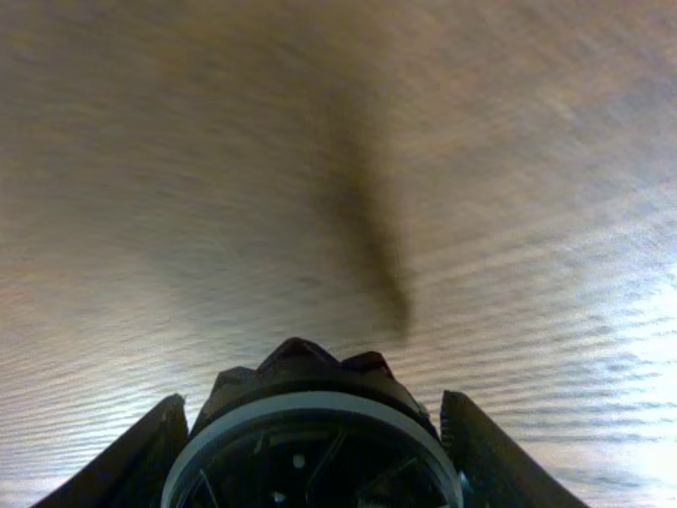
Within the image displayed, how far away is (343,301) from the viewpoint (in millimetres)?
118

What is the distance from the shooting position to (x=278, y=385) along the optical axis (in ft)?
0.257

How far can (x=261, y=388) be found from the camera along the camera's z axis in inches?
3.09

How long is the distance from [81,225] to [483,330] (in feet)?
0.373

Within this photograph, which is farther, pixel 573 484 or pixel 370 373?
pixel 573 484

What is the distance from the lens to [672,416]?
0.361ft

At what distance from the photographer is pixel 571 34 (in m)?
0.088

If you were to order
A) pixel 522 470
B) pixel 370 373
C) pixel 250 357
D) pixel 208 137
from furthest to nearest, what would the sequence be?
1. pixel 250 357
2. pixel 208 137
3. pixel 370 373
4. pixel 522 470

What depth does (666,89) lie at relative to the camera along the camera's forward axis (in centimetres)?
8.8

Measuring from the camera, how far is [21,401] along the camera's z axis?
16.3 centimetres

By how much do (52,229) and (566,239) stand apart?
137 millimetres

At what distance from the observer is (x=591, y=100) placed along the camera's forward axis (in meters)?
0.091

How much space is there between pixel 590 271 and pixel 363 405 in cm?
6.0

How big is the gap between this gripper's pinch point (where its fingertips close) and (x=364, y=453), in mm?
22

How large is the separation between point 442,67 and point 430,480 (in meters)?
0.077

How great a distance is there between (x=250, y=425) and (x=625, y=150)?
0.087 meters

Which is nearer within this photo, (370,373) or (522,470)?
(522,470)

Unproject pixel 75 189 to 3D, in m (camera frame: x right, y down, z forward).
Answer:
(-0.075, -0.018, 0.124)

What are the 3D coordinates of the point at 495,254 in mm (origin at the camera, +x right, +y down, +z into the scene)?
(35, 0, 105)

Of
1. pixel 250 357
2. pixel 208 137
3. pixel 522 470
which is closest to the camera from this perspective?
pixel 522 470

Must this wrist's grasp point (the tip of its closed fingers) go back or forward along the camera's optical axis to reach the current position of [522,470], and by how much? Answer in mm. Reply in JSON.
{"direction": "back", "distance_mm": 28}

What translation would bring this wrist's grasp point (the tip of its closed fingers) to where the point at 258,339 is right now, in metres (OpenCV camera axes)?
(-0.014, -0.010, 0.033)

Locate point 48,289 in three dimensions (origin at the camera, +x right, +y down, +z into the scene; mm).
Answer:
(-94, 12, 140)

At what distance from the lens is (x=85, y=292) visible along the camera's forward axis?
13.6cm

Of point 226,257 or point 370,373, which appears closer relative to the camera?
point 370,373

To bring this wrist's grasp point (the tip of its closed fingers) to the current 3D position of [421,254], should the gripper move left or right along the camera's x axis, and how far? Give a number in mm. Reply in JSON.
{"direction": "right", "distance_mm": 27}
